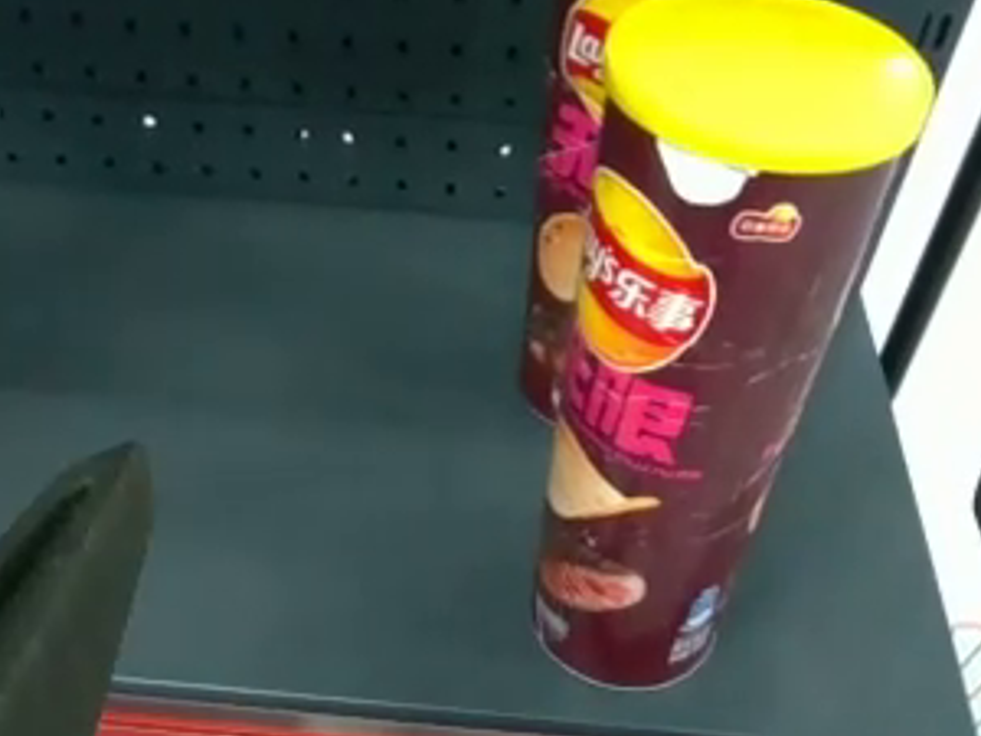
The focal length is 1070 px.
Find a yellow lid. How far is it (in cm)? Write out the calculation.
Location: (760, 76)
Opposite edges: (611, 39), (925, 118)
Span in the image = sqrt((925 - 611)^2 + (118 - 39)^2) = 324 px
Real span: about 6.4 cm
Distance = focal length * real span / span in the image = 1070 * 6.4 / 324 = 21.1 cm
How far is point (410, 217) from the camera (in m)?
0.55
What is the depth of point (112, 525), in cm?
11.2
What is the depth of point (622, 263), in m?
0.23
